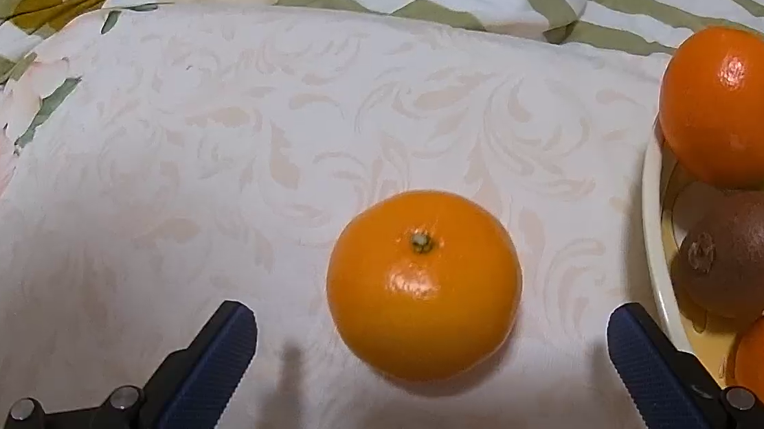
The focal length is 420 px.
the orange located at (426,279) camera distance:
10 cm
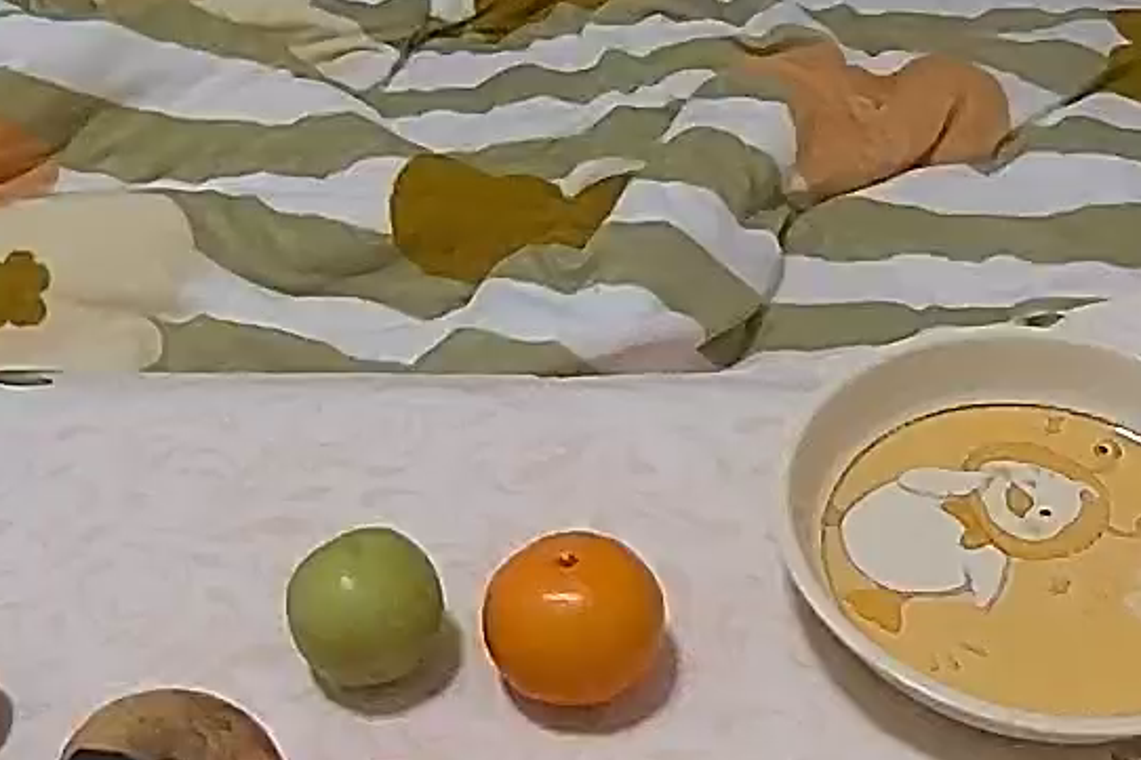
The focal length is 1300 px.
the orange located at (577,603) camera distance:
39 cm
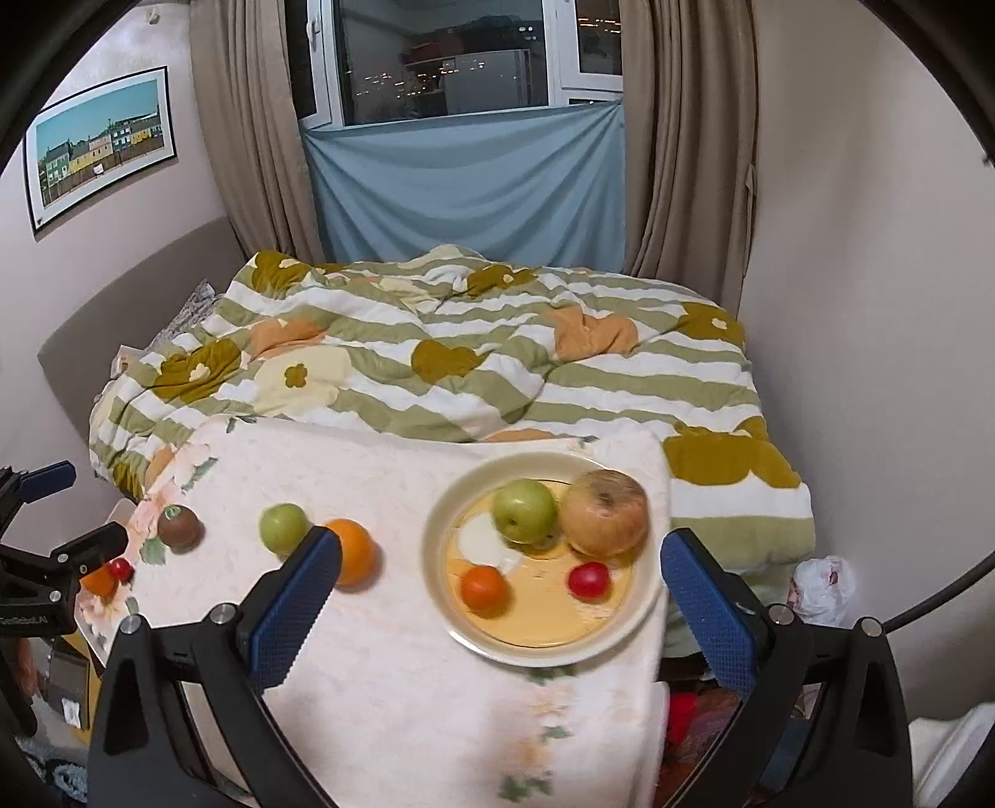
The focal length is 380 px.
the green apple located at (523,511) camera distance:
29 cm
